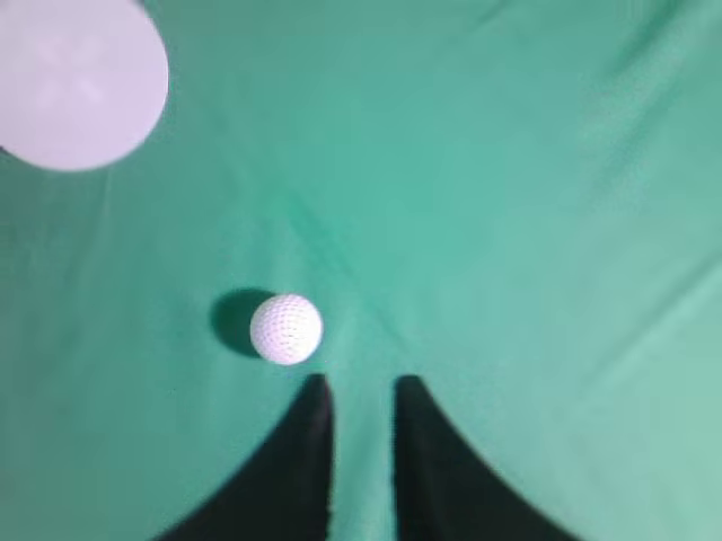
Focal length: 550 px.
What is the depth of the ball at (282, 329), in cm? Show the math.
Actual size ~ 4.1 cm
Opposite edges: (251, 329), (322, 329)
Apparent size = 322 - 251 = 71 px
Depth = focal length * actual size / apparent size = 550 * 4.1 / 71 = 31.8 cm
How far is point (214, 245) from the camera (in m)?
0.355
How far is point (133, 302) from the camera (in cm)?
34.6
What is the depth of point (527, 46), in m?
0.387
